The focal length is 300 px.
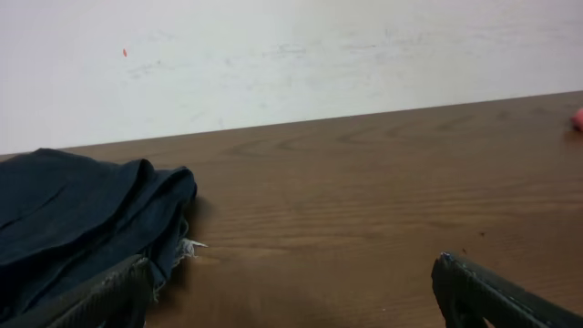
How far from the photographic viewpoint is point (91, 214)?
0.848 feet

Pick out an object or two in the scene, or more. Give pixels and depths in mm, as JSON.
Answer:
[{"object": "pale wall", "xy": [291, 55], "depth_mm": 549}]

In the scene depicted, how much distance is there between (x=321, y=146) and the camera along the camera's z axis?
0.52 metres

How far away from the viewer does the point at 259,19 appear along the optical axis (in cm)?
51.3

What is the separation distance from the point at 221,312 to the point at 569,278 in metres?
0.32

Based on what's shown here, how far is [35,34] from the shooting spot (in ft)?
1.58

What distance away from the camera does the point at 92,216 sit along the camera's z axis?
25.7 cm

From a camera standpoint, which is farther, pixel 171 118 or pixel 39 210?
pixel 171 118

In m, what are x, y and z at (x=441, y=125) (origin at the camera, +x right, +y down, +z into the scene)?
(0.282, -0.074, 0.561)

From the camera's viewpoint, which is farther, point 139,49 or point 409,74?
point 409,74

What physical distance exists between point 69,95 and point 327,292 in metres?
0.57

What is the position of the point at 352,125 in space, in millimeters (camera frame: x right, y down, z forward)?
(118, -77, 583)

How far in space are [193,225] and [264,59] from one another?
0.33m

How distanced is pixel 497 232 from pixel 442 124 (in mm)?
288

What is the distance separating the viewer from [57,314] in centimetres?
5.9

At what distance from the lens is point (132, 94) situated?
0.55 meters

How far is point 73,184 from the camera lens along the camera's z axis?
0.30m

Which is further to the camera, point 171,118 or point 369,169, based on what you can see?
point 171,118
